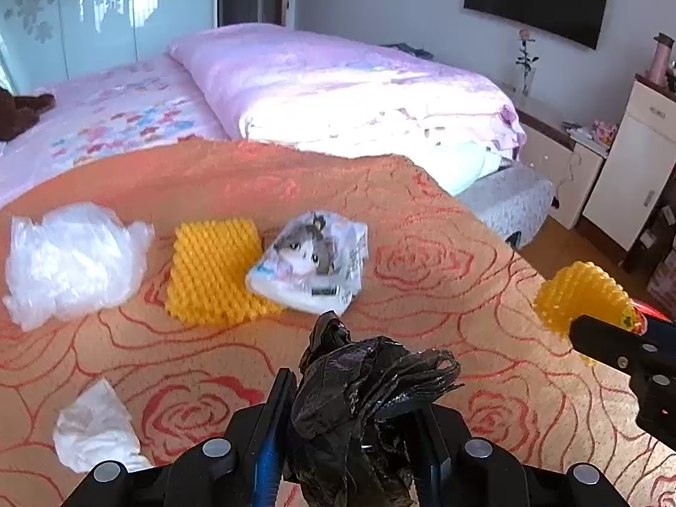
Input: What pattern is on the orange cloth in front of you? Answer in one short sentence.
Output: It has red outlines of roses with flowing curved lines.
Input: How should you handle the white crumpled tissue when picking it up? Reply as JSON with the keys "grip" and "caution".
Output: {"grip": "light pinch on a raised fold", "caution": "lift slowly, since thin paper can tear easily"}
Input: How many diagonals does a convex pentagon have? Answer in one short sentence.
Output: A convex pentagon has five diagonals.
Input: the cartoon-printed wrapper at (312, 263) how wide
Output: About 0.058 m
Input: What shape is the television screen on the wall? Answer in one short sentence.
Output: It is a flat rectangle.
